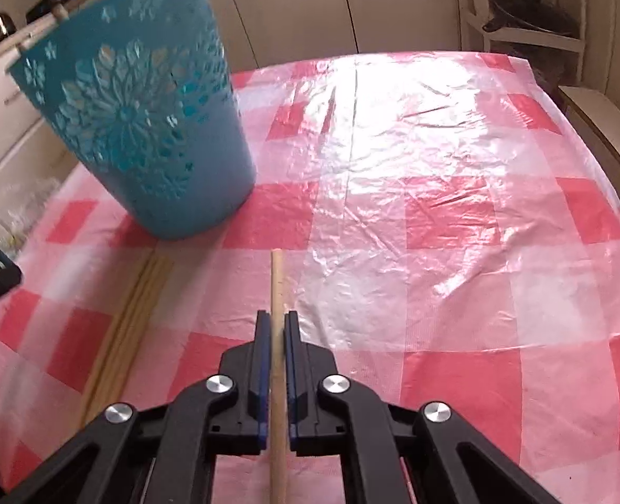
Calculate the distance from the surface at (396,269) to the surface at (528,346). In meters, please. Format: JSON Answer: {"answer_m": 0.079}
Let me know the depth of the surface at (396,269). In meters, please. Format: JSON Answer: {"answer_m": 0.162}
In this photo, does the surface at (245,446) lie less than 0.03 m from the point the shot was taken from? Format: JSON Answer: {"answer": false}
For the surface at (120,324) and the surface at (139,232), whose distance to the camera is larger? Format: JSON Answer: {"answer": "surface at (139,232)"}
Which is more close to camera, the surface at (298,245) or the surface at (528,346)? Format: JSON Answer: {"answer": "surface at (528,346)"}
